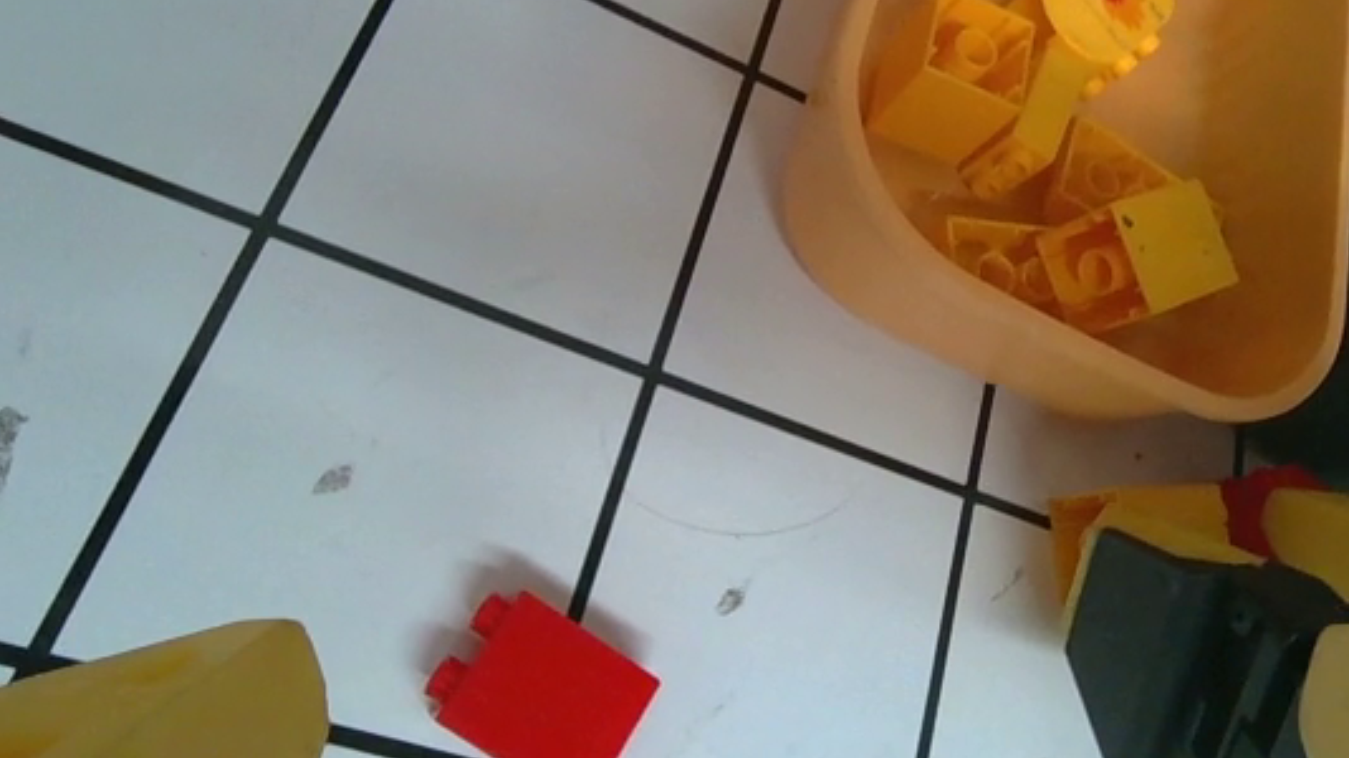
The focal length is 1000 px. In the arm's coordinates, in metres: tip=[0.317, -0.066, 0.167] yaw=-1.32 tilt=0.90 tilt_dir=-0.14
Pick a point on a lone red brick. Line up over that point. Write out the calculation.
Lone red brick: pixel (544, 696)
Going straight down, the gripper lands at: (527, 670)
Error right in the picture ≈ 0.004 m
Error up in the picture ≈ -0.005 m
Picture right, in the arm's axes = (cos(yaw), sin(yaw)) = (cos(-1.32), sin(-1.32)) = (0.248, -0.969)
Picture up, in the arm's axes = (-sin(yaw), cos(yaw)) = (0.969, 0.248)
Move = error right × picture right + error up × picture up = 0.004 × (0.248, -0.969) + (-0.005) × (0.969, 0.248) = (-0.004, -0.005) m
Target = tip + move = (0.317, -0.066) + (-0.004, -0.005) = (0.313, -0.071) m
Distance to move = √((-0.004)² + (-0.005)²) = 0.006 m
Lined up before the move (within 0.02 m)? 0.006 < 0.02, so yes
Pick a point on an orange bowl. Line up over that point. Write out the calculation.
Orange bowl: pixel (842, 178)
Going straight down, the gripper lands at: (527, 670)
Error right in the picture ≈ 0.056 m
Error up in the picture ≈ 0.111 m
Picture right, in the arm's axes = (cos(yaw), sin(yaw)) = (cos(-1.32), sin(-1.32)) = (0.248, -0.969)
Picture up, in the arm's axes = (-sin(yaw), cos(yaw)) = (0.969, 0.248)
Move = error right × picture right + error up × picture up = 0.056 × (0.248, -0.969) + 0.111 × (0.969, 0.248) = (0.121, -0.027) m
Target = tip + move = (0.317, -0.066) + (0.121, -0.027) = (0.438, -0.093) m
Distance to move = √(0.121² + (-0.027)²) = 0.124 m
Lined up before the move (within 0.02 m)? 0.124 ≥ 0.02, so no
